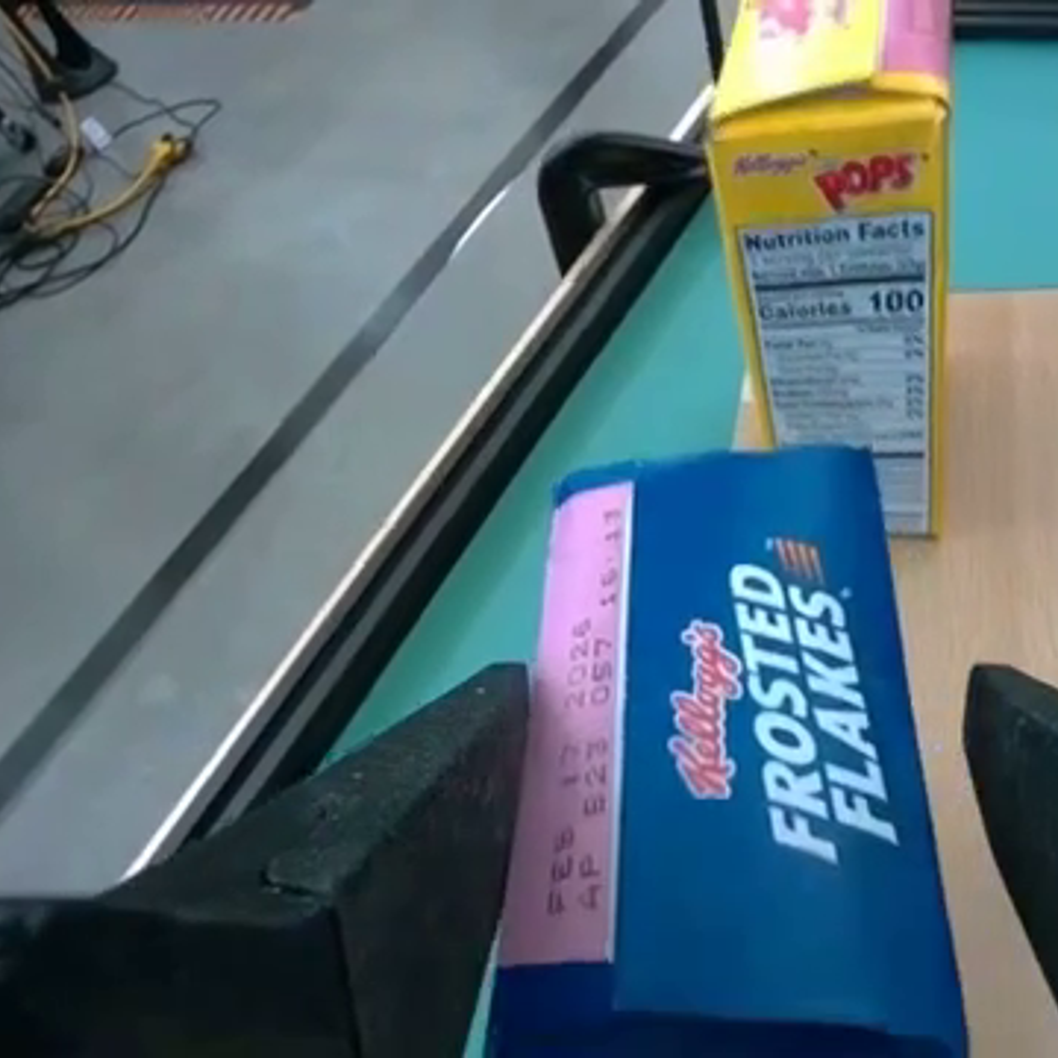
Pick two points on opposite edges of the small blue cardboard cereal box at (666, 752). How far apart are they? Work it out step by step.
Physical size ≈ 3.9 cm
Endpoints: (530, 752), (918, 752)
Size in the image = 918 − 530 = 388 px
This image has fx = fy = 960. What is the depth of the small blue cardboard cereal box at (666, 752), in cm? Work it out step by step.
Distance from the camera = focal length × physical size ÷ size in the image = 960 × 3.9 ÷ 388 = 9.6 cm
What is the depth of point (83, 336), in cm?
210.2
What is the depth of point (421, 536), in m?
0.32
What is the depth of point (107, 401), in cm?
194.0
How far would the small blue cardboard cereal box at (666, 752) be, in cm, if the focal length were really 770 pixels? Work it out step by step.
Distance from the camera = focal length × physical size ÷ size in the image = 770 × 3.9 ÷ 388 = 7.7 cm
